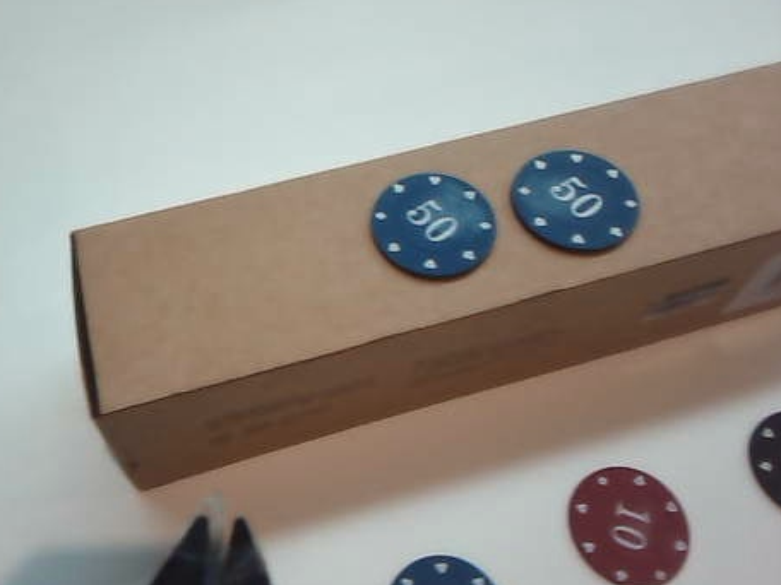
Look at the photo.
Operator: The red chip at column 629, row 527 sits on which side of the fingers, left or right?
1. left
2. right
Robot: 2
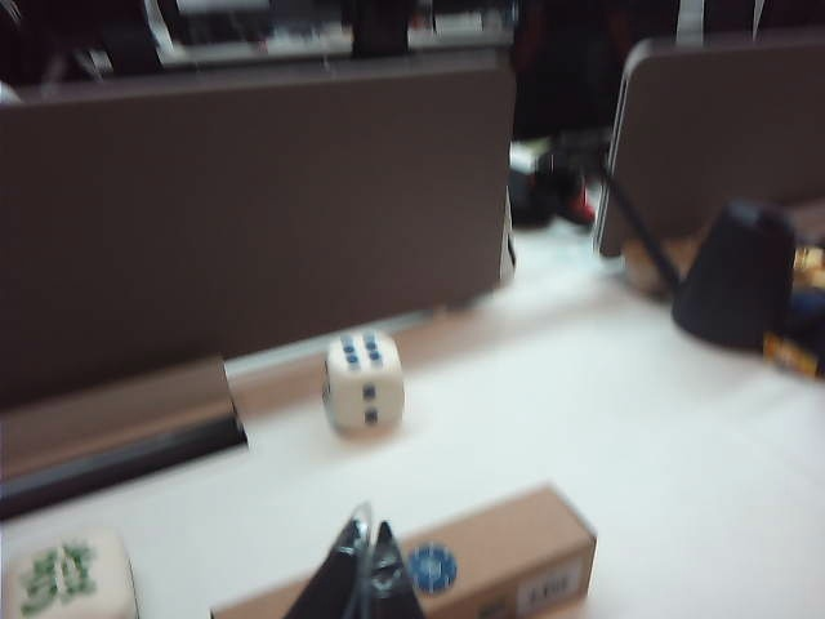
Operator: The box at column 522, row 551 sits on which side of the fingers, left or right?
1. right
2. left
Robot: 1
